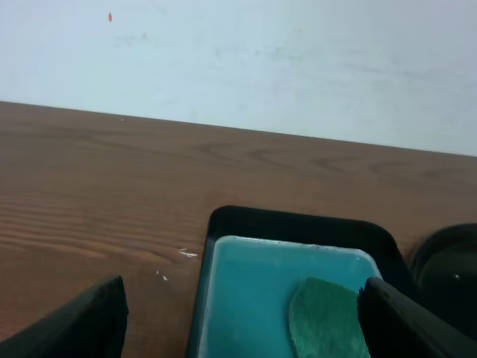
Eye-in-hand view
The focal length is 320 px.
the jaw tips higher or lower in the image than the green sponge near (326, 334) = Higher
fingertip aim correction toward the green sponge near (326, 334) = Right 0.06 m; down 0.13 m
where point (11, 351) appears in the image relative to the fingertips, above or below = Below
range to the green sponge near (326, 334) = 0.24 m
